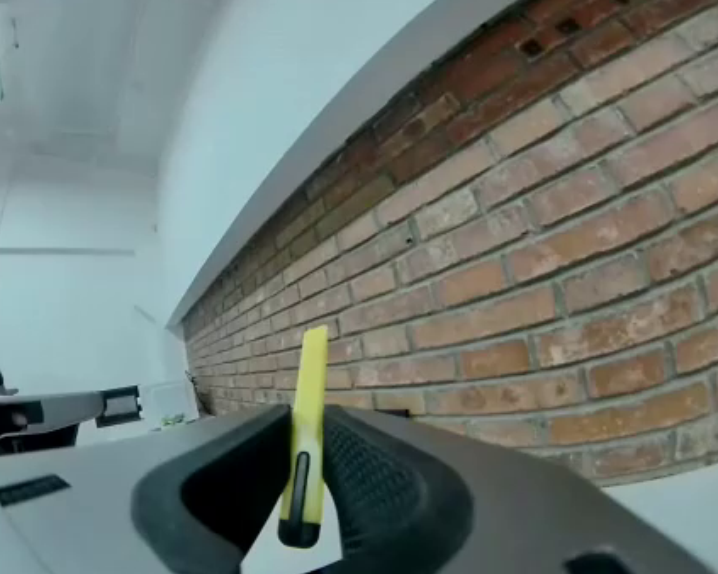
depth diff pixel (175, 333) - the knife at (308, 399): 156.1 cm
foreground pick, pixel (94, 325) vs pixel (292, 303): pixel (292, 303)
Distance (the knife at (308, 399), pixel (452, 403)): 37.1 cm
pixel (241, 196) camera range: 60.2 cm
estimated depth of pixel (499, 206): 35.3 cm
pixel (452, 403) or pixel (521, 277) in front: pixel (521, 277)
Distance (pixel (241, 196), pixel (499, 206)): 58.4 cm
pixel (292, 303) distance from pixel (175, 333): 161.8 cm
